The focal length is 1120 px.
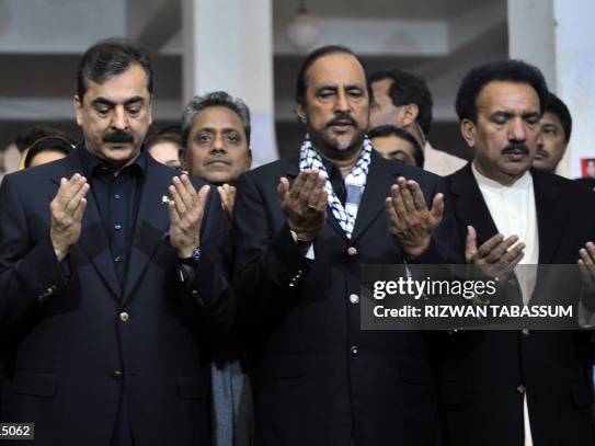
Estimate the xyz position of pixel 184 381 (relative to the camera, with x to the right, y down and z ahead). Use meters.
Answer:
(-0.33, 0.46, 3.27)

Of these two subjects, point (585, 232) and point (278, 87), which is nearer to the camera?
point (585, 232)

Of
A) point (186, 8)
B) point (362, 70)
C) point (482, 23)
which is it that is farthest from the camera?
point (482, 23)

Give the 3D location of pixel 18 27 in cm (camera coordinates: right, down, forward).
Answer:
(-300, -210, 1209)

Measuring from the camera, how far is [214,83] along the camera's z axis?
7.55m

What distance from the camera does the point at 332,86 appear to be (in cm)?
369

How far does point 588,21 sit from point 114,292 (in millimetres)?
3192

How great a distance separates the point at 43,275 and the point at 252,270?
0.61 m

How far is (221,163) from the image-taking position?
4266 millimetres

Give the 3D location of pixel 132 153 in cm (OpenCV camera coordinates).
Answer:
(-50, -21, 340)

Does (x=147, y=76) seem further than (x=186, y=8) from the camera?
No

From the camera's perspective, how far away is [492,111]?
3873mm

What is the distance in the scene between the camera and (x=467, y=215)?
3.70 m

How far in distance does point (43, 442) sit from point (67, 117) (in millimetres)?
11065

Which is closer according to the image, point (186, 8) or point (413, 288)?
point (413, 288)

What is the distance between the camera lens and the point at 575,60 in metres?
5.48

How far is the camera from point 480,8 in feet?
39.8

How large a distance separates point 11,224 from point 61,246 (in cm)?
24

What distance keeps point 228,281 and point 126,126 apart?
1.85ft

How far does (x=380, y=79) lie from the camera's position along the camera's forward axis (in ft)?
17.5

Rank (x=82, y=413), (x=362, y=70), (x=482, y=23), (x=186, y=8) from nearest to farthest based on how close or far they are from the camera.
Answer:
1. (x=82, y=413)
2. (x=362, y=70)
3. (x=186, y=8)
4. (x=482, y=23)

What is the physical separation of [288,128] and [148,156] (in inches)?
496

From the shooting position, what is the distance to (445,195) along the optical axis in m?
3.74
